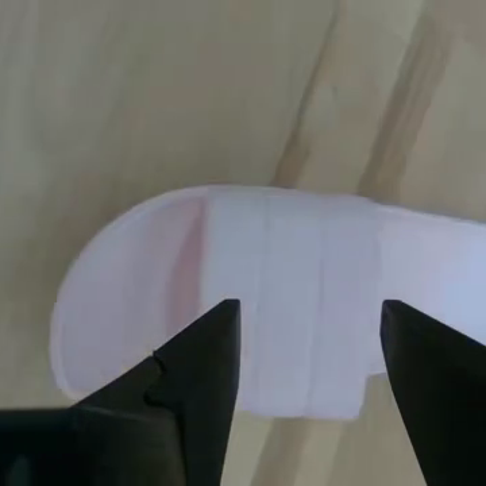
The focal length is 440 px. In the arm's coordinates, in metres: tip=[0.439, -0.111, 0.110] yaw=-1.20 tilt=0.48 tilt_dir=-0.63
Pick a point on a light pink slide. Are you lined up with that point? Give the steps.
Light pink slide: pixel (293, 297)
Spot straight below the gripper: (237, 281)
Error right in the image ≈ 0.021 m
Error up in the image ≈ -0.007 m
Image right, in the arm's axes = (cos(yaw), sin(yaw)) = (cos(-1.20), sin(-1.20)) = (0.362, -0.932)
Image up, in the arm's axes = (-sin(yaw), cos(yaw)) = (0.932, 0.362)
Move = error right · image right + error up · image up = 0.021 · (0.362, -0.932) + (-0.007) · (0.932, 0.362) = (0.001, -0.022) m
Target = tip + move = (0.439, -0.111) + (0.001, -0.022) = (0.440, -0.133) m
Distance to move = √(0.001² + (-0.022)²) = 0.022 m
Lined up (within 0.02 m)? 0.022 ≥ 0.02, so no
